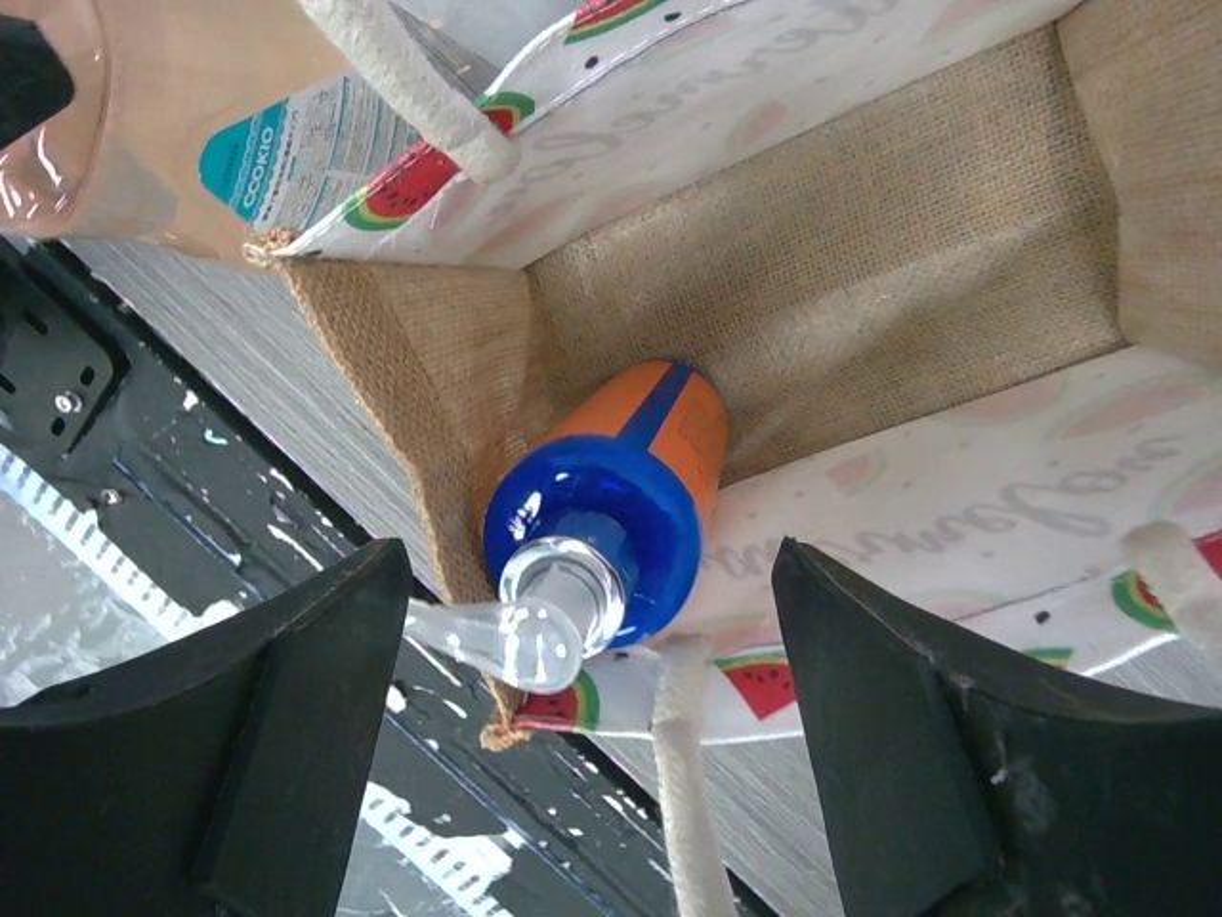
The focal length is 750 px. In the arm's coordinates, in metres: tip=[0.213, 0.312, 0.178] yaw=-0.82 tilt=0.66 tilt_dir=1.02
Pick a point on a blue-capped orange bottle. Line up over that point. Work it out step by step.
Blue-capped orange bottle: pixel (596, 524)
Going straight down, the gripper lands at: (602, 537)
Error right in the image ≈ -0.004 m
Error up in the image ≈ 0.000 m
Image right, in the arm's axes = (cos(yaw), sin(yaw)) = (cos(-0.82), sin(-0.82)) = (0.682, -0.731)
Image up, in the arm's axes = (-sin(yaw), cos(yaw)) = (0.731, 0.682)
Move = error right · image right + error up · image up = -0.004 · (0.682, -0.731) + 0.000 · (0.731, 0.682) = (-0.003, 0.003) m
Target = tip + move = (0.213, 0.312) + (-0.003, 0.003) = (0.210, 0.315) m
Length of the move = √((-0.003)² + 0.003²) = 0.004 m
Lined up to begin with (within 0.02 m)? 0.004 < 0.02, so yes
